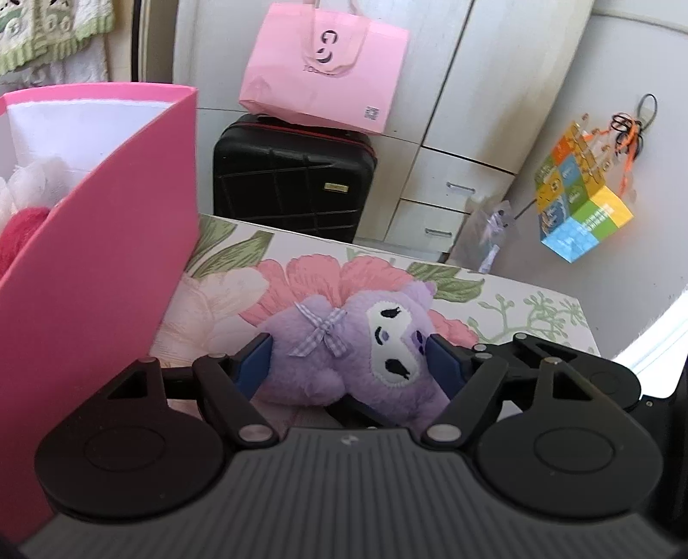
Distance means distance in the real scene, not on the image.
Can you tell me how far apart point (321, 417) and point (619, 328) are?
615mm

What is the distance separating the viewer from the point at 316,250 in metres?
0.235

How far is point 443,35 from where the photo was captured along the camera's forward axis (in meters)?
0.606

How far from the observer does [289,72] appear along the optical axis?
0.569 meters

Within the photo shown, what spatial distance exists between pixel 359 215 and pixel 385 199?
0.281 meters

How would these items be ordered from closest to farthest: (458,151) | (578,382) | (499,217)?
(578,382) < (458,151) < (499,217)

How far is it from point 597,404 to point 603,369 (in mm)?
90

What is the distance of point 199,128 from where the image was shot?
2.509ft

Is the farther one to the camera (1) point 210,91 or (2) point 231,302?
(1) point 210,91

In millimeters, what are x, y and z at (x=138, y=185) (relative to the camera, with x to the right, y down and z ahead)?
(-85, -33, 108)

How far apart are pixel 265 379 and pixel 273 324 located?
1.01 inches

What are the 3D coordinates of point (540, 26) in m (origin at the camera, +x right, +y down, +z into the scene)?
(0.508, -0.629, 0.544)

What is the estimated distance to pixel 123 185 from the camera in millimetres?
96

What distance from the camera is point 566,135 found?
0.581m

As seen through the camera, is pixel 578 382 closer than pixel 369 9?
Yes

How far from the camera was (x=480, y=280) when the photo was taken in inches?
10.32

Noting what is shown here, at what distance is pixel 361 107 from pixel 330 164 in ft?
0.449

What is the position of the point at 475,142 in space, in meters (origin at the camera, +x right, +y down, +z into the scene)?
(0.369, -0.354, 0.825)

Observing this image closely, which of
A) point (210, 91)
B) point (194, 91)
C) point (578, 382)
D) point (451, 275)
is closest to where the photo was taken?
point (578, 382)

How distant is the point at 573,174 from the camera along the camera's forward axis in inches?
20.97

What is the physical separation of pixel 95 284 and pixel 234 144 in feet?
1.943

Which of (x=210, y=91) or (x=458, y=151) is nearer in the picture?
(x=210, y=91)

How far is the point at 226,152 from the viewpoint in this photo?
605 mm
